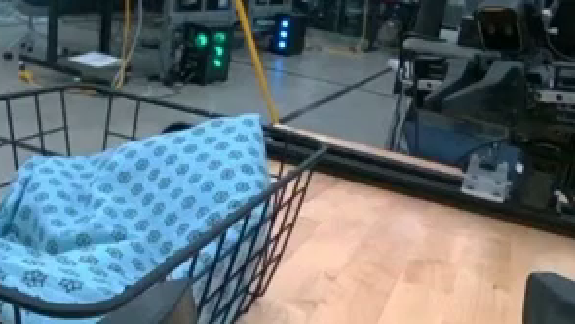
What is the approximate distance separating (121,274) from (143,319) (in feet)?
0.807

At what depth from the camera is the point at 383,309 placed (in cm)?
49.7

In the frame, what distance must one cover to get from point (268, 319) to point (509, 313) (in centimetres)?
21.2

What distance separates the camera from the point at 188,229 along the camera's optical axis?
38.8 cm

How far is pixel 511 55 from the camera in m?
0.586

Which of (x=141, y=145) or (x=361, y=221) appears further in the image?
(x=361, y=221)

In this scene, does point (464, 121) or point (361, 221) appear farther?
point (361, 221)

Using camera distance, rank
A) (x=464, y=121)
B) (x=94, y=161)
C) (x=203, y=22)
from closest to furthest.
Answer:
1. (x=94, y=161)
2. (x=464, y=121)
3. (x=203, y=22)

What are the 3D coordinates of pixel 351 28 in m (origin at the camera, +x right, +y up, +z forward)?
(0.517, 1.062, 5.080)

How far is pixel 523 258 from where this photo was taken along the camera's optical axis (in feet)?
2.096

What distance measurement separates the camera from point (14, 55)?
4.706 meters

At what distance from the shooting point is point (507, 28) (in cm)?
57.7

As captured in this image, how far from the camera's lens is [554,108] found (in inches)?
21.66

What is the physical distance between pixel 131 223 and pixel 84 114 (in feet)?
11.269

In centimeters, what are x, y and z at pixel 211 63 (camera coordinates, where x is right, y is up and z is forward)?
(-60.0, 77.9, 508.1)

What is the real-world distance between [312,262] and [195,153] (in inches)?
6.98

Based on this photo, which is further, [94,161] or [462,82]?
[462,82]

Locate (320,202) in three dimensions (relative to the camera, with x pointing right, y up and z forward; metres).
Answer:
(0.037, -0.045, 0.705)

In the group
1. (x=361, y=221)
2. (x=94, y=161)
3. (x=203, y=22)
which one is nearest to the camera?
(x=94, y=161)

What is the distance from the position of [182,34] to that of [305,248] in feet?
15.286

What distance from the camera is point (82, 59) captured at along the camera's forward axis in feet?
15.363

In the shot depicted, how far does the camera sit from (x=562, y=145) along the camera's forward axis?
0.711 m

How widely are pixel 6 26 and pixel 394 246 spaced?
5715mm
